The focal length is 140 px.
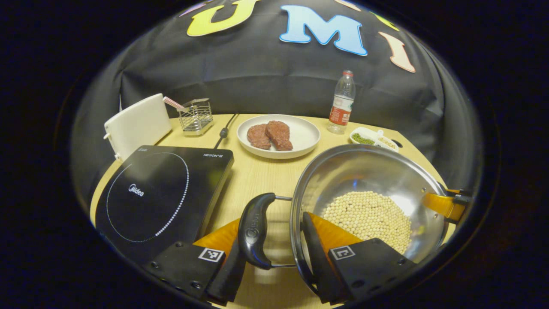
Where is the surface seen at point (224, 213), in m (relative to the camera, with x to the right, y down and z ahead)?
(-0.077, 0.100, 0.185)

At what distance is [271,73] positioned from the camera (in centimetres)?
42.3

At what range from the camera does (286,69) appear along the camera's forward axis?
41.1cm

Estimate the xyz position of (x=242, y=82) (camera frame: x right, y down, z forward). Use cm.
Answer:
(-12.3, -32.4, 44.6)

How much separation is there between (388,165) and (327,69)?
0.446 metres

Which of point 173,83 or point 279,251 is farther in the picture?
point 173,83

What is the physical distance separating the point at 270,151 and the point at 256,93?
0.347 metres

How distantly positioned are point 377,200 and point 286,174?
19.0cm

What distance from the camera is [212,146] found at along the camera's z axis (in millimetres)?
333

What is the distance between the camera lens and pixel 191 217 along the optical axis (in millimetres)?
122

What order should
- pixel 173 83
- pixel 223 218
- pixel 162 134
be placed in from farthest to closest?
pixel 173 83, pixel 162 134, pixel 223 218

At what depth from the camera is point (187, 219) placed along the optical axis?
11.8 cm

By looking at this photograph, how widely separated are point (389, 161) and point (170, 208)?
14.38 inches

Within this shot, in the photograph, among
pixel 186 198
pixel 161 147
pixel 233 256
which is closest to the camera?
pixel 233 256

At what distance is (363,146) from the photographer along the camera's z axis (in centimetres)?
20.6

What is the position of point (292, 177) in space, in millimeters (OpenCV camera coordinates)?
(33, 45, 255)

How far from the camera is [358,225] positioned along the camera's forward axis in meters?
0.155

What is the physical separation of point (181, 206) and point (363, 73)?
2.319 ft

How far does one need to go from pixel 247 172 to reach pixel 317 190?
140mm

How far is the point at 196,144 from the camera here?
0.344 metres

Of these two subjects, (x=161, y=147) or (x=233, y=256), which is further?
(x=161, y=147)

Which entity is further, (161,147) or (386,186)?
(161,147)

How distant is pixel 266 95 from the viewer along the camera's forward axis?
0.483 m
